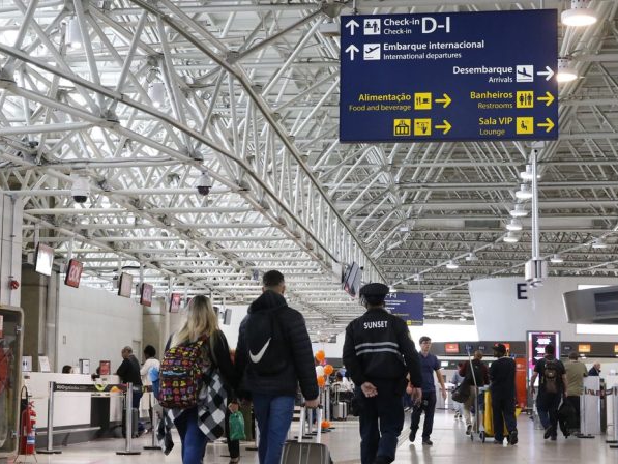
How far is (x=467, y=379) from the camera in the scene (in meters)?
19.5

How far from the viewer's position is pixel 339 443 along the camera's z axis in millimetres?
17436

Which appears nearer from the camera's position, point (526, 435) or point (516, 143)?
point (526, 435)

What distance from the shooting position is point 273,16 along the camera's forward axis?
15751mm

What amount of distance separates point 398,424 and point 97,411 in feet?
44.5

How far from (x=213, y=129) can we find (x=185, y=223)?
7.59m

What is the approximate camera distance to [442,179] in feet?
110

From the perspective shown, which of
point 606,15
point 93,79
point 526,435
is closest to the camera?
point 93,79

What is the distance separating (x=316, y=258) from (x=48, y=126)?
1382 cm

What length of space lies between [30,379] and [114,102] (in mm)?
6688

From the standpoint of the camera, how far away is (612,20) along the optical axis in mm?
18517

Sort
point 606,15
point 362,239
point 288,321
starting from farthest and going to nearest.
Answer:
point 362,239 > point 606,15 > point 288,321

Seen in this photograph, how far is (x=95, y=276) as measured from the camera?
3602 centimetres

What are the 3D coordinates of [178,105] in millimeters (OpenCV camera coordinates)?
(-1586, -1542, 13415)

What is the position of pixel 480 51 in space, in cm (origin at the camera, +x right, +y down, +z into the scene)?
(194, -204, 1252)

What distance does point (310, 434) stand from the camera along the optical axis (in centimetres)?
2027

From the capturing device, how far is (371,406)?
9083 millimetres

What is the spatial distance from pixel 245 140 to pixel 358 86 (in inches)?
154

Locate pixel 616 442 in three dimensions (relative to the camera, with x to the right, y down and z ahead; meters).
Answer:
(5.02, 3.44, 18.17)

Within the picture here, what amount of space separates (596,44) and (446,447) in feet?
25.8

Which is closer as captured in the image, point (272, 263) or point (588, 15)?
point (588, 15)

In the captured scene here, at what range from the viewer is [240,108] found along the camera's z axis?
20.0 meters
